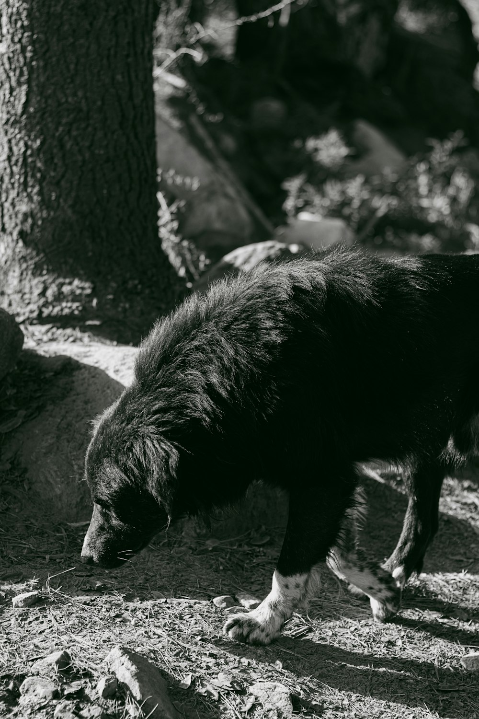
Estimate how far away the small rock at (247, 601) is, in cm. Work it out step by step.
Edge pixels: (236, 594), (257, 606)
Physical span ≈ 12.9 cm
Apparent span = √((257 − 236)² + (606 − 594)²) = 24 px
Focal length ≈ 690 px
Depth = focal length × physical span ÷ apparent span = 690 × 12.9 ÷ 24 = 370.9 cm
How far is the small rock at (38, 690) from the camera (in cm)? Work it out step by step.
Edge pixels: (21, 684), (58, 691)
Physical span ≈ 14.2 cm
Apparent span = √((58 − 21)² + (691 − 684)²) = 38 px
Depth = focal length × physical span ÷ apparent span = 690 × 14.2 ÷ 38 = 257.8 cm
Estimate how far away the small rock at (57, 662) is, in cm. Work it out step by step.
Edge pixels: (44, 660), (71, 660)
Physical span ≈ 10.7 cm
Apparent span = 71 − 44 = 27 px
Depth = focal length × physical span ÷ apparent span = 690 × 10.7 ÷ 27 = 273.4 cm
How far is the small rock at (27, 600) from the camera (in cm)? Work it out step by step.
Edge pixels: (12, 603), (40, 597)
Physical span ≈ 13.2 cm
Apparent span = √((40 − 12)² + (603 − 597)²) = 29 px
Depth = focal length × physical span ÷ apparent span = 690 × 13.2 ÷ 29 = 314.1 cm
